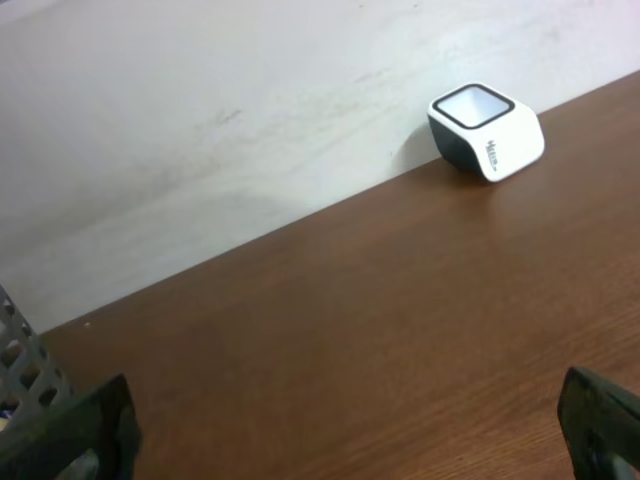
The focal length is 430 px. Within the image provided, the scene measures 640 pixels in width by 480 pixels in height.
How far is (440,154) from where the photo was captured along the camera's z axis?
2.072ft

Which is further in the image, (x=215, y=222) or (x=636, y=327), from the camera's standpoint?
(x=215, y=222)

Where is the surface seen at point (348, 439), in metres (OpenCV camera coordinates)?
(0.020, 0.138, 0.297)

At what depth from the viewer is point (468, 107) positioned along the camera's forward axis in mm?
523

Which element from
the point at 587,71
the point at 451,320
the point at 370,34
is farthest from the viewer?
the point at 587,71

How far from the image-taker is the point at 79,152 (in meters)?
0.584

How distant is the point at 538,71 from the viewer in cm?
59.3

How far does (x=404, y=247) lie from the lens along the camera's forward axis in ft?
1.543

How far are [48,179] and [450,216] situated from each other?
0.520 metres

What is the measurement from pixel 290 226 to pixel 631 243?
1.406ft

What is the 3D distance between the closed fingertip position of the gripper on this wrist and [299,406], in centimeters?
26.7

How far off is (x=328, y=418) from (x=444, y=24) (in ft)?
1.645

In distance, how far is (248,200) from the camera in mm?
634

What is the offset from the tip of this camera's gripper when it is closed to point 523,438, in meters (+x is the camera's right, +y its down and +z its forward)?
(0.114, 0.082, 0.150)

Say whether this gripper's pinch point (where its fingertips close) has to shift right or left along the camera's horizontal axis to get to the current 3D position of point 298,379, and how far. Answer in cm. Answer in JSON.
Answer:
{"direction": "left", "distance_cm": 2.4}

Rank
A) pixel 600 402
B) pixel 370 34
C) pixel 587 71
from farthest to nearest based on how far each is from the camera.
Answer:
pixel 587 71, pixel 370 34, pixel 600 402

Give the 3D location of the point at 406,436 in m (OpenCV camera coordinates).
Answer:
(0.057, 0.129, 0.279)

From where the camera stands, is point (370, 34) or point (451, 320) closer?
point (451, 320)

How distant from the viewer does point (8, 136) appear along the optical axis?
567 mm

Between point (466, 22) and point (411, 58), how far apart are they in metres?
0.085

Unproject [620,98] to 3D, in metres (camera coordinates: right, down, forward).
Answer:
(0.407, -0.193, 0.555)

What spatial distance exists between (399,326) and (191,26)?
1.418 feet

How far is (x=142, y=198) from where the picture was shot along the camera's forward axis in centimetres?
61.7

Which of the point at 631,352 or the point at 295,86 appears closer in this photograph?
the point at 631,352

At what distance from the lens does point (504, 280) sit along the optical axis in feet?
1.183

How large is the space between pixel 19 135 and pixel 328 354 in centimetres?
48.8

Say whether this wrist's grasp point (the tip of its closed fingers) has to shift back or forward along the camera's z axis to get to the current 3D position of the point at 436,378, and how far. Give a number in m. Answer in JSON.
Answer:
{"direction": "forward", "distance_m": 0.213}
